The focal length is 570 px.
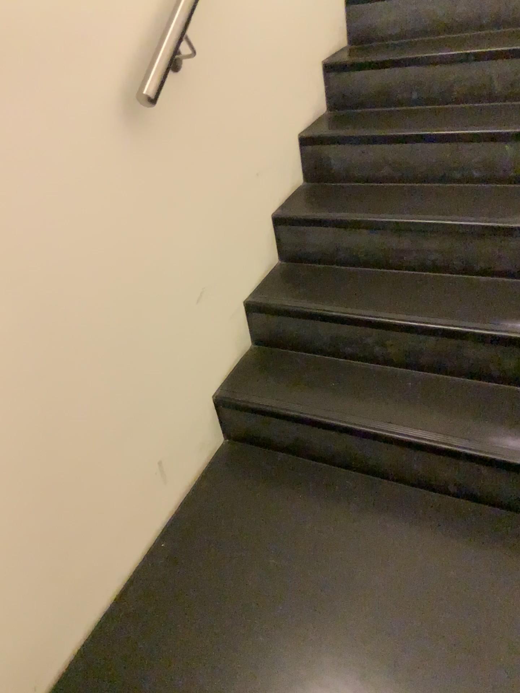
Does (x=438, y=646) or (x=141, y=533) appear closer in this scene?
(x=438, y=646)

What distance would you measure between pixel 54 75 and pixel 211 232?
2.04 feet

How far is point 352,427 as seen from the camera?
152 centimetres

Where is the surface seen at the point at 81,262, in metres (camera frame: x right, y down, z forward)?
(-0.36, -0.16, 1.16)

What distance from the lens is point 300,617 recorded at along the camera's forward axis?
4.22 ft

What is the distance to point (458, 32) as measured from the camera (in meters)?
2.03

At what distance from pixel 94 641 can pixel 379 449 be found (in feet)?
2.72

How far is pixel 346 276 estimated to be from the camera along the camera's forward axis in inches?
71.8

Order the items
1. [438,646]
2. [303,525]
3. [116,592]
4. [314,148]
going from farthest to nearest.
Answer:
1. [314,148]
2. [303,525]
3. [116,592]
4. [438,646]

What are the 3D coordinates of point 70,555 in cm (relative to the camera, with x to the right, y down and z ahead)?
(-41, 47, 125)

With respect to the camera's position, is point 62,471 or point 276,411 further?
point 276,411

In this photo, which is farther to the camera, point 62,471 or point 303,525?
point 303,525

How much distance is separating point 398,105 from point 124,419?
4.67 feet

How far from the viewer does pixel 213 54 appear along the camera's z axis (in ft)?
4.84

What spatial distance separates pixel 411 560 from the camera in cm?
135

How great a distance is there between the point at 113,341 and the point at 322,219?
0.86 metres

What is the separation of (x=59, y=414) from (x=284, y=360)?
0.78m

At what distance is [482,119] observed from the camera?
178 cm

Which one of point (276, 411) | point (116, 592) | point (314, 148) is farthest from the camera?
point (314, 148)

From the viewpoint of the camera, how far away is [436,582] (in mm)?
1301

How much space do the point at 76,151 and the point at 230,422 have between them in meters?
0.90

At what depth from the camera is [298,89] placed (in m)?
1.93

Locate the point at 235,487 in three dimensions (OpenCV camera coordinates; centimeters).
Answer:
(-7, 42, 163)
